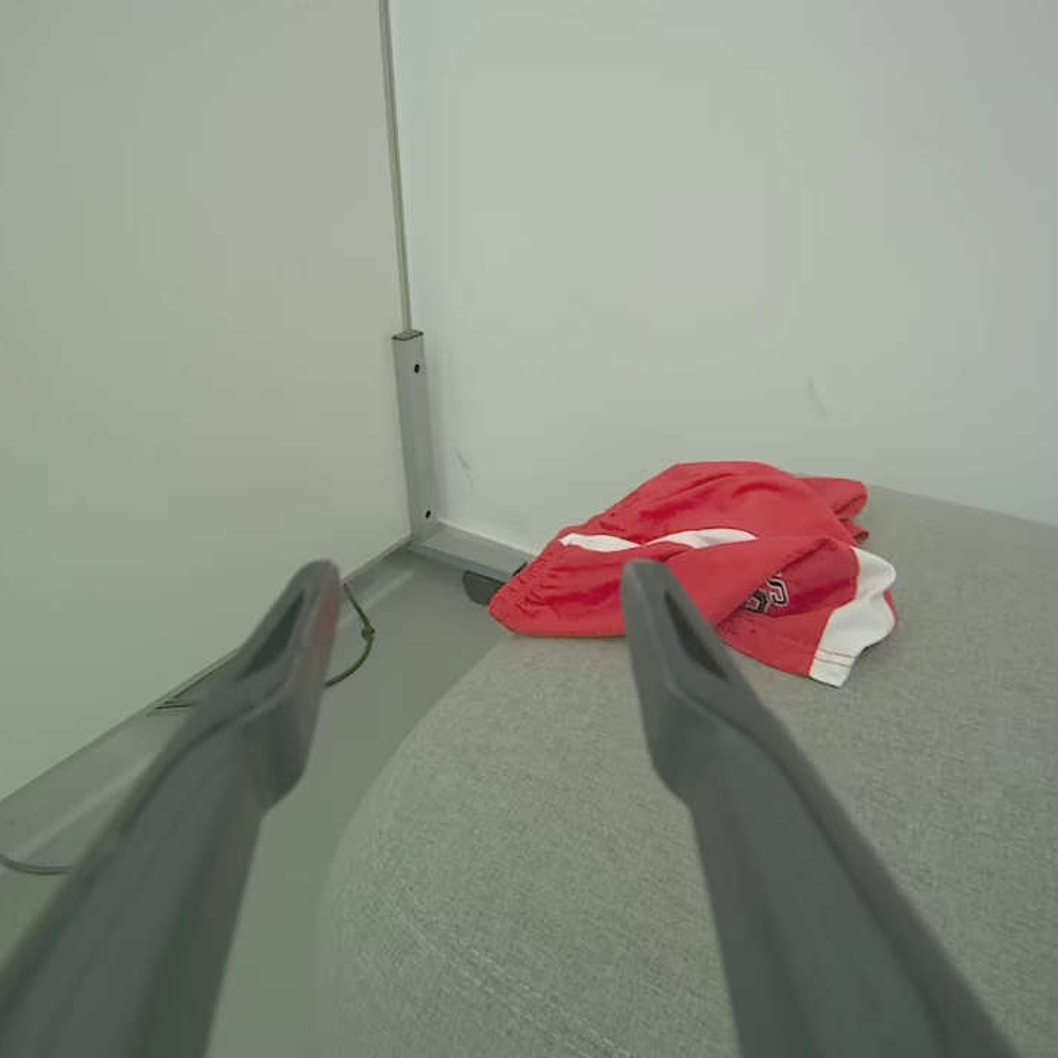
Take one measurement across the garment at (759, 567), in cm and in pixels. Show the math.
Actual size ≈ 19.1 cm
Edge pixels: (557, 535), (889, 589)
Apparent size = √((889 − 557)² + (589 − 535)²) = 336 px
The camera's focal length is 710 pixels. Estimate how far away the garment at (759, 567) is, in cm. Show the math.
Distance from the camera = focal length × actual size / apparent size = 710 × 19.1 / 336 = 40.4 cm
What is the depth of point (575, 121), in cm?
72.8
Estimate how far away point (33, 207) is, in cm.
52.7
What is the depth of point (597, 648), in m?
0.399
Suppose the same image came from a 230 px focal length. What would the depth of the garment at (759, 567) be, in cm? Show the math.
Distance from the camera = focal length × actual size / apparent size = 230 × 19.1 / 336 = 13.1 cm
